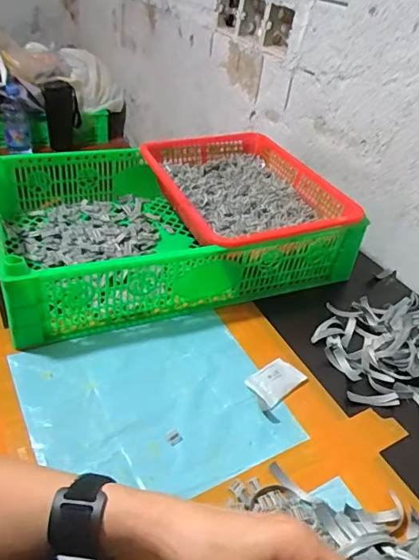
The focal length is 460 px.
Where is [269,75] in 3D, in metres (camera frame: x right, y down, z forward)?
(0.113, -0.386, 0.876)

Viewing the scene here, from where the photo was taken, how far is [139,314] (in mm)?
558

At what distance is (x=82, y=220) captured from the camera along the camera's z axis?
0.69m

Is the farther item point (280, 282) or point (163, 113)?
point (163, 113)

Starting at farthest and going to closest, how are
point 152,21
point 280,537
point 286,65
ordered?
1. point 152,21
2. point 286,65
3. point 280,537

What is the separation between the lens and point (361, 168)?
73.3cm

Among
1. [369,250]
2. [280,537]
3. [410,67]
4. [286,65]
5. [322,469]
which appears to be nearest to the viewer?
[280,537]

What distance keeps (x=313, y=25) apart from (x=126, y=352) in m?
0.60

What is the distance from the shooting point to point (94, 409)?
446 millimetres

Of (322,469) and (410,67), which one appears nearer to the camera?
(322,469)

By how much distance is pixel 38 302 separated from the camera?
1.547 ft

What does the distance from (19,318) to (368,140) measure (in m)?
0.56

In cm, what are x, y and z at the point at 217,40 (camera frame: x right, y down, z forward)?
(1.6, -50.2, 97.0)

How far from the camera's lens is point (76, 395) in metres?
0.45

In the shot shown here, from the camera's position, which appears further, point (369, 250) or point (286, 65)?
point (286, 65)

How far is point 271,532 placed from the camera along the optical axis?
0.933 ft

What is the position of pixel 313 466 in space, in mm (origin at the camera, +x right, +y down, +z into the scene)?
(97, 174, 432)

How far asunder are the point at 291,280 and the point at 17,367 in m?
0.37

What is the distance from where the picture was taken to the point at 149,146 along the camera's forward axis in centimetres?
72.7

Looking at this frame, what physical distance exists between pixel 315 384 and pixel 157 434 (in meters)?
0.19

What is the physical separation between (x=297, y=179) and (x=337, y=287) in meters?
0.18

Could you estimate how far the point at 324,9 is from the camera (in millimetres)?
720

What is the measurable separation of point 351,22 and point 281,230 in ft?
1.23
